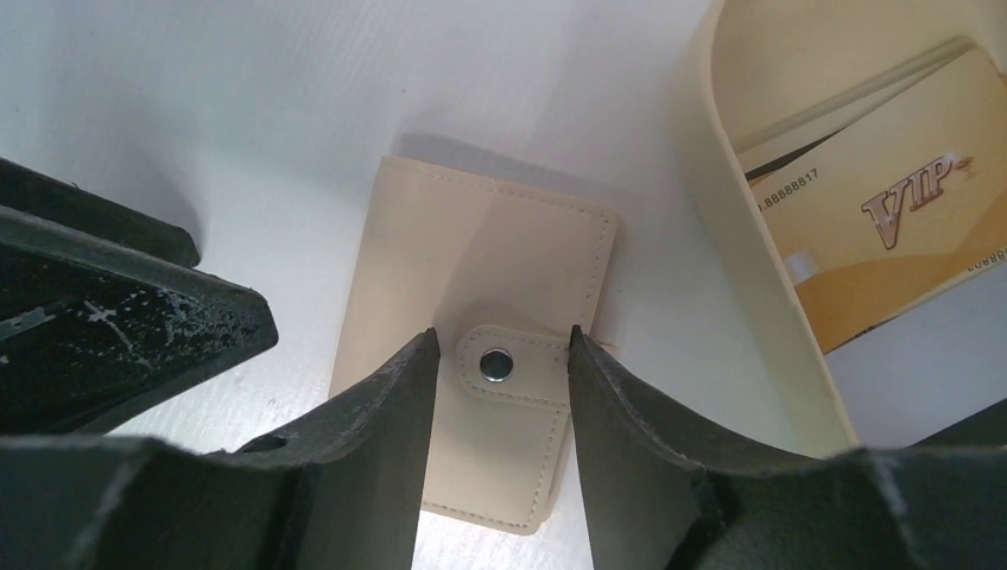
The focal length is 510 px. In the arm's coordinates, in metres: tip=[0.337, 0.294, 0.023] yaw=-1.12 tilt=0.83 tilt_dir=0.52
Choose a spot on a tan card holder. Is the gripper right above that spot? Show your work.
Tan card holder: at (475, 254)
Where the gripper would land: (504, 339)
Offset right in the picture ≈ -0.008 m
Offset up in the picture ≈ 0.026 m
Picture right, in the arm's axes = (cos(yaw), sin(yaw)) = (cos(-1.12), sin(-1.12)) = (0.436, -0.900)
Picture up, in the arm's axes = (-sin(yaw), cos(yaw)) = (0.900, 0.436)
Move = offset right · picture right + offset up · picture up = -0.008 · (0.436, -0.900) + 0.026 · (0.900, 0.436) = (0.020, 0.019) m
Goal = tip + move = (0.337, 0.294) + (0.020, 0.019) = (0.357, 0.313) m
Length of the move = √(0.020² + 0.019²) = 0.028 m
Lined up (within 0.02 m)? 0.028 ≥ 0.02, so no
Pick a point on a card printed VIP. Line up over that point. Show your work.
Card printed VIP: at (904, 227)
Where the gripper would land: (504, 339)
Offset right in the picture ≈ 0.118 m
Offset up in the picture ≈ 0.034 m
Picture right, in the arm's axes = (cos(yaw), sin(yaw)) = (cos(-1.12), sin(-1.12)) = (0.436, -0.900)
Picture up, in the arm's axes = (-sin(yaw), cos(yaw)) = (0.900, 0.436)
Move = offset right · picture right + offset up · picture up = 0.118 · (0.436, -0.900) + 0.034 · (0.900, 0.436) = (0.082, -0.091) m
Goal = tip + move = (0.337, 0.294) + (0.082, -0.091) = (0.419, 0.203) m
Length of the move = √(0.082² + (-0.091)²) = 0.122 m
Lined up to begin with (within 0.02 m)? 0.122 ≥ 0.02, so no
